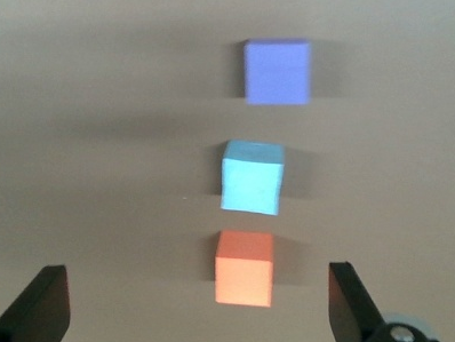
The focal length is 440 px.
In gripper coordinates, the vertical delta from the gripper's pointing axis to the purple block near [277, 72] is 6.4 cm up.
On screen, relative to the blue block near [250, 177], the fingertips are lower.
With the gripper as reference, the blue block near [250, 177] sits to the right.
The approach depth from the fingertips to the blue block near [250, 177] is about 30.2 cm.
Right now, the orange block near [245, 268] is 35.4 cm from the gripper tips.
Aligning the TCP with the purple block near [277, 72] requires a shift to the right.
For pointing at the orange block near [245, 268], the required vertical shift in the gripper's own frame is down.
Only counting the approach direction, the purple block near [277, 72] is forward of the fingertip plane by 27.4 cm.
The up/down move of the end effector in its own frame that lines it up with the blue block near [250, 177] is 4.8 cm down.
